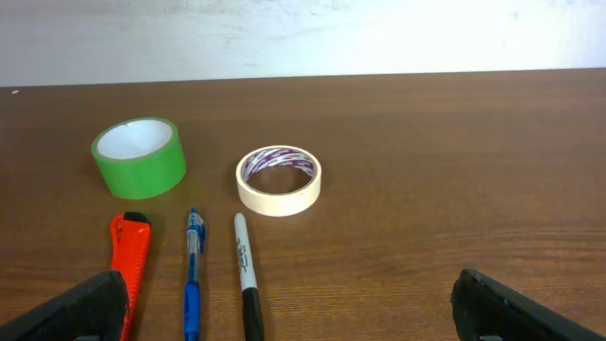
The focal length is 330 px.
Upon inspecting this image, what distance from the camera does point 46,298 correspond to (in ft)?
0.852

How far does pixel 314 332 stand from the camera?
0.797ft

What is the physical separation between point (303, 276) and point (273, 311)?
0.039 m

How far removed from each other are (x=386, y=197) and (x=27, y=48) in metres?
0.630

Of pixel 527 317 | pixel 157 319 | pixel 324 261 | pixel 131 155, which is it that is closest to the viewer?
pixel 527 317

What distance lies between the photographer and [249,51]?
57.5 cm

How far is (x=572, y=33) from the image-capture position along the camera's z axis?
1.965ft

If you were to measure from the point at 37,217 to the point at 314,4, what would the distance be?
1.567 ft

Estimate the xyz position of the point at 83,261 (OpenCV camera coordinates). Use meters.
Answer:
(-0.195, 0.081, 0.288)

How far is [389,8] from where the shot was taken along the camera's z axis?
55.0 centimetres

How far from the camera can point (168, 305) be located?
25.7 cm

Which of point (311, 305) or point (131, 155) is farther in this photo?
point (131, 155)

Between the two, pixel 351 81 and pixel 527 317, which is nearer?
pixel 527 317

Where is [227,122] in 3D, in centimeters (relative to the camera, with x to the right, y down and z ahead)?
(-10.9, -6.9, 47.8)

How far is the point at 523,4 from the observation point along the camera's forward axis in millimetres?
562

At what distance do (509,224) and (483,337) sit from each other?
0.289 m

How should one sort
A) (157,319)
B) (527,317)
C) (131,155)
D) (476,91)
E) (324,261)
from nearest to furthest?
(527,317), (157,319), (324,261), (131,155), (476,91)

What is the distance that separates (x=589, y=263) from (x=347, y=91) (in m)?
0.381

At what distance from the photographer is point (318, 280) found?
277 millimetres

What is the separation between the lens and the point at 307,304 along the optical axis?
0.854ft

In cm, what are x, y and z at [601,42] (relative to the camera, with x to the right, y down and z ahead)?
(54.0, -23.2, 61.4)

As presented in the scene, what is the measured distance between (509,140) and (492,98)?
0.126 m

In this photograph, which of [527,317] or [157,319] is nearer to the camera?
[527,317]
